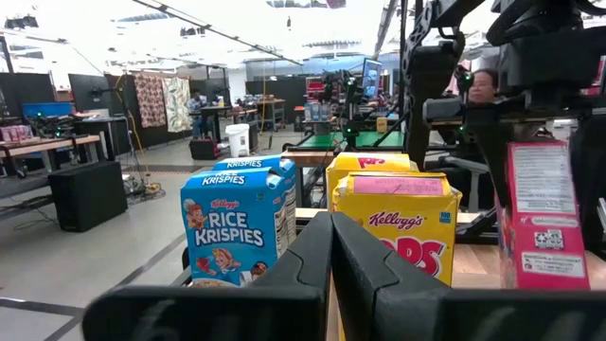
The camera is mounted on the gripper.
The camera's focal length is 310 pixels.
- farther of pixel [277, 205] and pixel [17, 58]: pixel [17, 58]
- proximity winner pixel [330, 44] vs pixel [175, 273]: pixel [175, 273]
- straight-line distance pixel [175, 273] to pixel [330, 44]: 4.32 m
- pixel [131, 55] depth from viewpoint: 5.04 m
